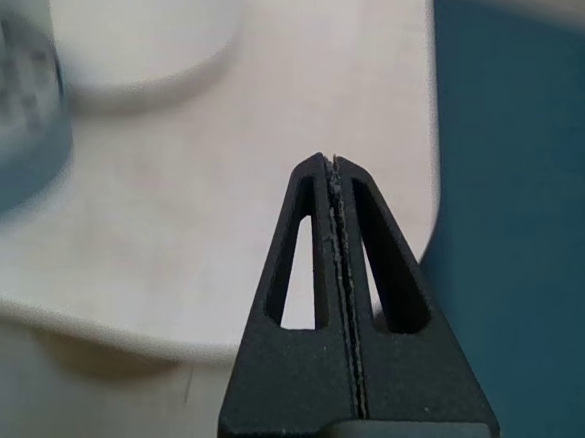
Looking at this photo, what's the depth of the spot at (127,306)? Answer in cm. 24.9 cm.
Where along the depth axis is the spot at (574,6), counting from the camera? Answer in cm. 122.7 cm.
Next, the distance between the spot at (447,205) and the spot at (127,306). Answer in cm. 59.1 cm.
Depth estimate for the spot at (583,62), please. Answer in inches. 42.4 in.
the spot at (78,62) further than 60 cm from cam No.
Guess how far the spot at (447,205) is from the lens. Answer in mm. 752 mm.
